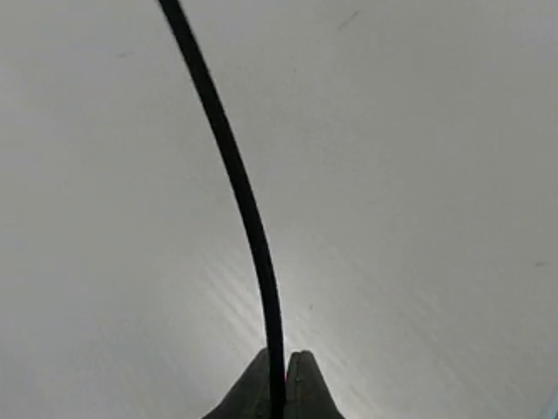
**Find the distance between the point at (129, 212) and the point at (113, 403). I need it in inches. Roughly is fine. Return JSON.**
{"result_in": 4}

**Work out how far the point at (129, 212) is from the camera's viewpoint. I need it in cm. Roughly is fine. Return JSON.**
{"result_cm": 35}

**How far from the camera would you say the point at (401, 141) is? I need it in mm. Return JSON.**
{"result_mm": 331}

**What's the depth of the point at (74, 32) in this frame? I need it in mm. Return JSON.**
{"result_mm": 419}

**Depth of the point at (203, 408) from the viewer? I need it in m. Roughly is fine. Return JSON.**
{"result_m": 0.29}

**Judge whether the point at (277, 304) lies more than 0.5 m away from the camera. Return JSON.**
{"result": false}

